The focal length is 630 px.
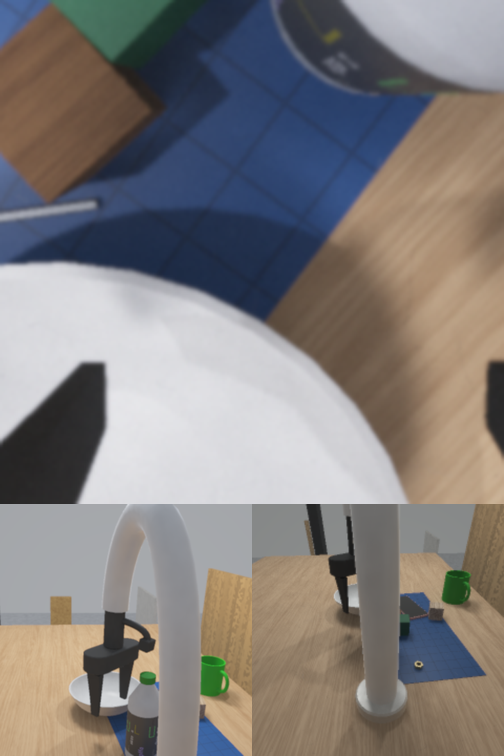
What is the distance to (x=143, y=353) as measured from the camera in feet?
0.653

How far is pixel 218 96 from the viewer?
188 millimetres

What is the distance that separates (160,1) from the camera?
142 mm

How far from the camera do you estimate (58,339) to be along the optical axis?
0.638ft

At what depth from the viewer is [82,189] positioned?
0.194m

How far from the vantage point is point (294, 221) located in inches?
7.78

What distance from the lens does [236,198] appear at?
196mm
